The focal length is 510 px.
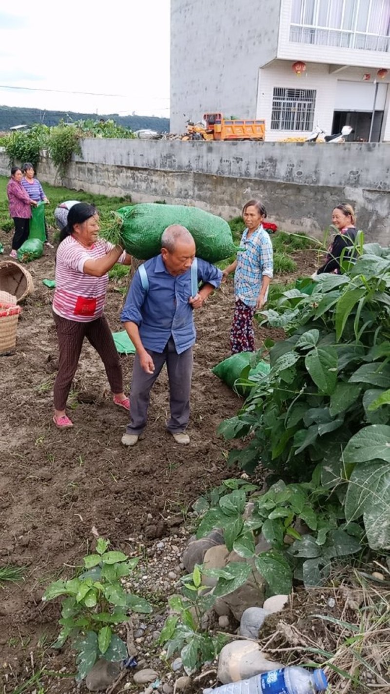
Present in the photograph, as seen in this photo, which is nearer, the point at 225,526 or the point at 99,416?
the point at 225,526

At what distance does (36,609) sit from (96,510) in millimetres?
679

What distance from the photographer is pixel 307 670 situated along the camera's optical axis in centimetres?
142

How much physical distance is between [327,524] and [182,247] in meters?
1.62

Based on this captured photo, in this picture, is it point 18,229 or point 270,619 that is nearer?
point 270,619

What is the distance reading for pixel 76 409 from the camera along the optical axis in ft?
13.3

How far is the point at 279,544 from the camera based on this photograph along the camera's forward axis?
1.89 m

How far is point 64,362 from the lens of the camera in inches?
141

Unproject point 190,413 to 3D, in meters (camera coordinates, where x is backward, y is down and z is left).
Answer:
(-4.01, 0.52, 0.03)

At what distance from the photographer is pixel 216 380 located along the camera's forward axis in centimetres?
455

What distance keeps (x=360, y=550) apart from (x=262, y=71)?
1980 cm

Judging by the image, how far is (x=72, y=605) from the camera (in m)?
2.02

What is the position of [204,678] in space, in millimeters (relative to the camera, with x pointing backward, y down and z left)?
(-1723, 1109, -32)

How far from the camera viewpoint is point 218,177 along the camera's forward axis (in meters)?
10.4

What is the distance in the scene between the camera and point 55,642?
86.0 inches

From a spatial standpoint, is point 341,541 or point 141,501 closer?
point 341,541

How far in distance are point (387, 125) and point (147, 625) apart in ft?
75.9

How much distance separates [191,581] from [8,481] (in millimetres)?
1461

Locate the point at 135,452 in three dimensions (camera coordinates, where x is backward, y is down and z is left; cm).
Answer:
(-350, 71, 40)

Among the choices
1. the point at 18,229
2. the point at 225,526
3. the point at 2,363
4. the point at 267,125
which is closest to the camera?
the point at 225,526

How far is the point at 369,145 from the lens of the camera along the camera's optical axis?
7.53 meters

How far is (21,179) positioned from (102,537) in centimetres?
770

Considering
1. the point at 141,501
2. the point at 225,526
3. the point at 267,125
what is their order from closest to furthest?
the point at 225,526 < the point at 141,501 < the point at 267,125
